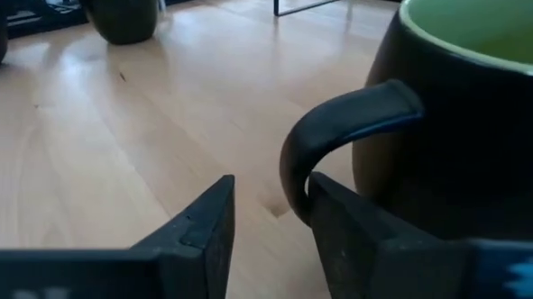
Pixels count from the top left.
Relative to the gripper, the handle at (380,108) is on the right.
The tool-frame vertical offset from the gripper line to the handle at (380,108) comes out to 1.4 inches up.
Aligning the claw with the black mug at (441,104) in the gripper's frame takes 1.5 inches right and 1.5 inches up.
